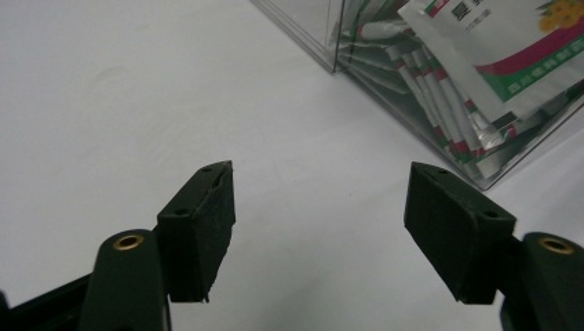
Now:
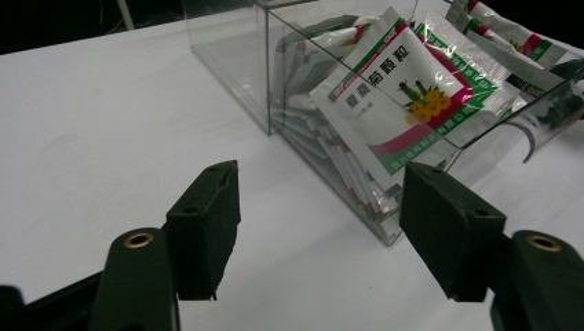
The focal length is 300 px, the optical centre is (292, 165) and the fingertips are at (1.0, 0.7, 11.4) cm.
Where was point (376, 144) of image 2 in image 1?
[488, 63]
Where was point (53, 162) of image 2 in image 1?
[103, 93]
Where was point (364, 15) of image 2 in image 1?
out of view
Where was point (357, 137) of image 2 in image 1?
[460, 57]
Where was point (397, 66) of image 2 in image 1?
out of view
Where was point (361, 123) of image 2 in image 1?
[470, 38]
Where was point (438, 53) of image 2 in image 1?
out of view
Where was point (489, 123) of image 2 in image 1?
out of view
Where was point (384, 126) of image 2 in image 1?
[504, 38]
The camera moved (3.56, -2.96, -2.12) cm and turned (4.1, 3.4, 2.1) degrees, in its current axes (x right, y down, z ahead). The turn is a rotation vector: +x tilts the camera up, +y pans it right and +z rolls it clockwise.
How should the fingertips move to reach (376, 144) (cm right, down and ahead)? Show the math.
Same point in image 1: (488, 63)
Lens distortion: small
With the camera's turn undone = (488, 63) rotated by (-4.1, -3.4, -2.1) degrees = (456, 83)
Disparity in x = 456 - 376 = 80 px
Pixels from centre = 456 - 292 = 164 px
Depth = (focal length * move right - pixels from centre * move ahead) / disparity = (300 * 3.56 - 164 * (-2.12)) / 80 = (1068 - (-347.68)) / 80 = 1415.68 / 80 = 17.7 cm
Right of the camera = (x - centre x) * depth / focal length = (376 - 292) * 17.7 / 300 = 5.0 cm
Down from the camera = (y - centre y) * depth / focal length = (144 - 165) * 17.7 / 300 = -1.2 cm
Offset = (right, down, depth) - fingertips = (5.0, -1.2, 17.7) - (1.0, 0.7, 11.4) = (4.0, -1.9, 6.3) cm
Between the fingers? no
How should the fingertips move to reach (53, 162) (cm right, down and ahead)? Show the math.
Same point in image 1: (103, 93)
Lens distortion: small
With the camera's turn undone = (103, 93) rotated by (-4.1, -3.4, -2.1) degrees = (78, 120)
Disparity in y = 120 - 162 = -42 px
Pixels from centre = 120 - 165 = -45 px
Depth = (focal length * move down - pixels from centre * move ahead) / disparity = (300 * (-2.96) - (-45) * (-2.12)) / (-42) = (-888 - 95.4) / (-42) = -983.4 / (-42) = 23.4 cm
Right of the camera ≈ -18.9 cm
Down from the camera ≈ -0.3 cm
Offset = (right, down, depth) - fingertips = (-18.9, -0.3, 23.4) - (1.0, 0.7, 11.4) = (-19.9, -1.0, 12.0) cm
Between the fingers? no
